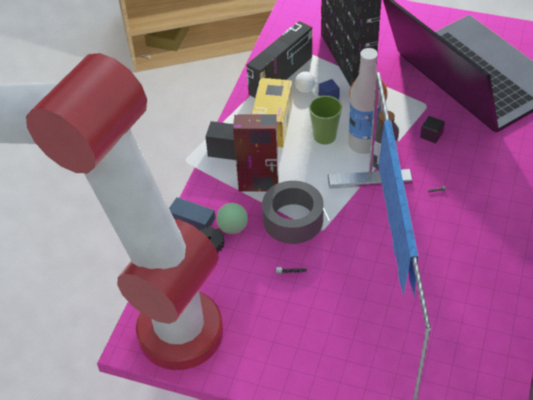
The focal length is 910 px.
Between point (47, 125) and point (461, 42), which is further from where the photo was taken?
point (461, 42)

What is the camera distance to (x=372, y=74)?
165.7 centimetres

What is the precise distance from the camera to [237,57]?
2933 mm

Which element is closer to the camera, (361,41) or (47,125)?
(47,125)

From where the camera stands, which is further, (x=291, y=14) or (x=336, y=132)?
(x=291, y=14)

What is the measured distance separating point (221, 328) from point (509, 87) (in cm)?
82.2

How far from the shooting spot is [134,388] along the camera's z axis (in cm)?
216.5

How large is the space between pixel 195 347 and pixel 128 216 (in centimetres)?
31.2

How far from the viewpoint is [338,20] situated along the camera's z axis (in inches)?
73.97

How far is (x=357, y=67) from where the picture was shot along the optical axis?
186.7 cm

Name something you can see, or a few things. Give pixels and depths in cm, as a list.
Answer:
- ball [231,218]: 163.2 cm
- box [281,57]: 187.8 cm

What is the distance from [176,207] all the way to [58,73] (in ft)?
4.543

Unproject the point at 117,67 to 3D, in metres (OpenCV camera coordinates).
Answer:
(-0.195, -0.172, 1.185)

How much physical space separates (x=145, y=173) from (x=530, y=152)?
0.866 metres

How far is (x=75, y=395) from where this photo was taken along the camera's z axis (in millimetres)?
2159

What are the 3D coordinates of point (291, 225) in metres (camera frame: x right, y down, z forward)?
(0.045, 0.045, 1.620)

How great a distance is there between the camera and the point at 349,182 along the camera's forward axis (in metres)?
1.730

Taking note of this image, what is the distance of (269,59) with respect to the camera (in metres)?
1.856
